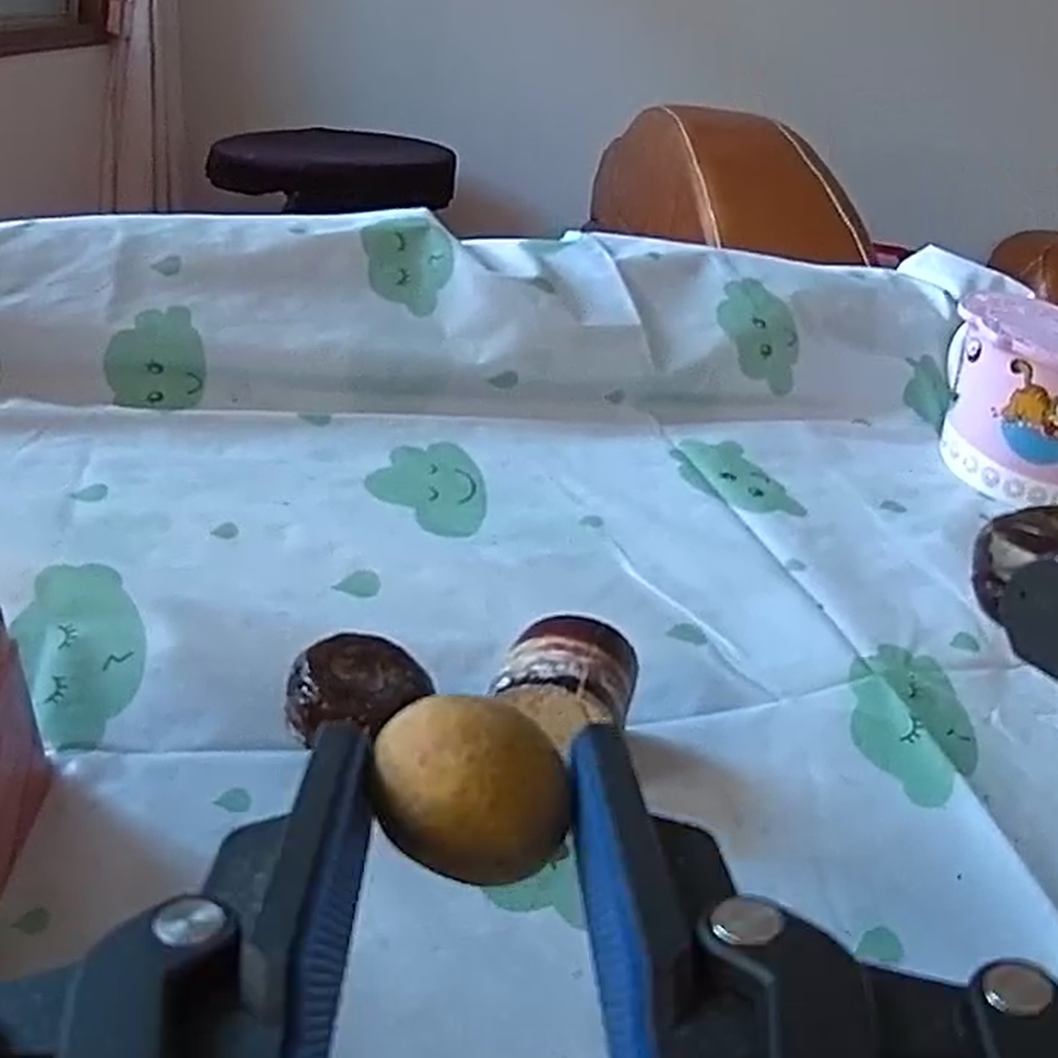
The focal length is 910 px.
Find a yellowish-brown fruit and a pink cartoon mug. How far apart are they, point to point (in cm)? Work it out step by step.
Yellowish-brown fruit: at (465, 776), depth ≈ 10.9 cm
Pink cartoon mug: at (1040, 382), depth ≈ 35.0 cm
Gap across the image ≈ 27.9 cm
Depth gap = 35.0 - 10.9 = 24.1 cm
Straight-line distance = √(gap across the image² + depth gap²) = √(27.9² + 24.1²) = 36.9 cm
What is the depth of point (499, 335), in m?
0.395
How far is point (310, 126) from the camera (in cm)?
233.6
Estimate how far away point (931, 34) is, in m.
2.036
